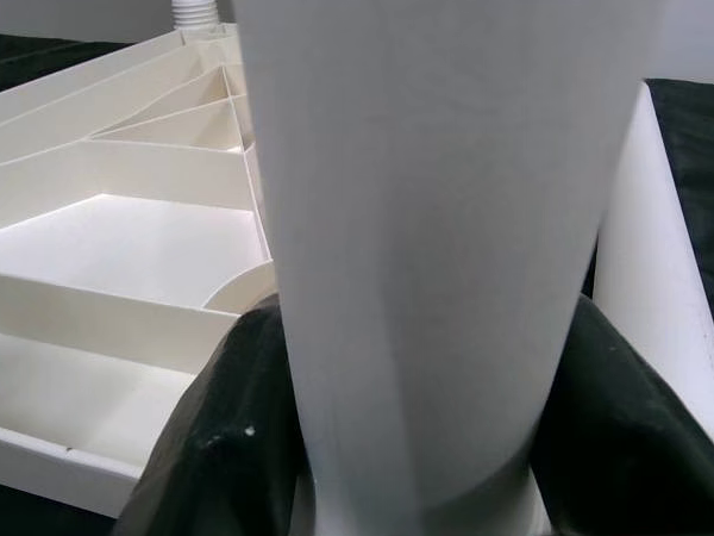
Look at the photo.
Pixel (232, 356) appears at a camera distance of 6.4 centimeters.
Taking depth into account, pixel (232, 356) and pixel (368, 422) are 2.0 centimeters apart.
Of pixel (589, 319) and pixel (60, 424), the one in front from the camera's view is pixel (589, 319).
Pixel (373, 491) sits 6.3 centimeters from the camera.
The camera is separated from pixel (271, 336) by 6.6 centimeters.
